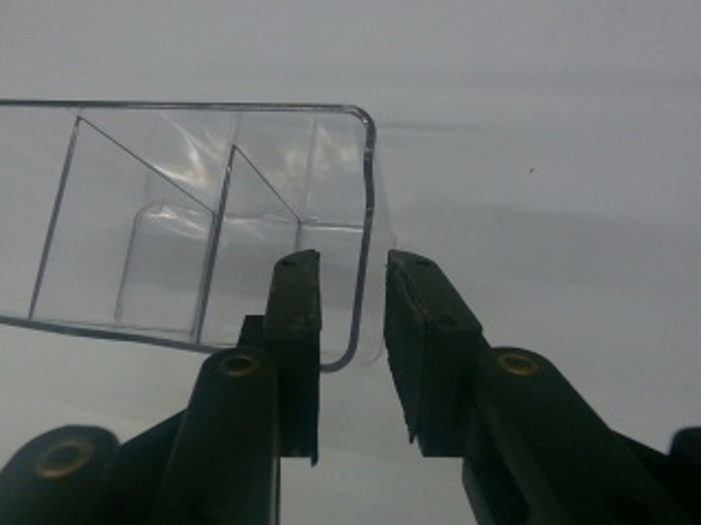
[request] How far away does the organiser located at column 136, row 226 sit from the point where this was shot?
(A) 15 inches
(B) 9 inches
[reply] B
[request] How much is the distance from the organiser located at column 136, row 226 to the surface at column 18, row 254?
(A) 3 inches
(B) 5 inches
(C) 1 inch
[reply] A
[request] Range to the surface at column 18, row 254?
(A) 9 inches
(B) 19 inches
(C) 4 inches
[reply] A
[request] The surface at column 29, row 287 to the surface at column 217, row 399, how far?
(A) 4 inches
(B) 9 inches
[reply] B
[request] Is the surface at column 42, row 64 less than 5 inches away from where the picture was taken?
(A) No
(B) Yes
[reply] A
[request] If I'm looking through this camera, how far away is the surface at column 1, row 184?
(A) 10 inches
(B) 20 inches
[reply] A
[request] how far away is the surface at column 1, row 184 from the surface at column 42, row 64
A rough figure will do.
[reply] 3 inches
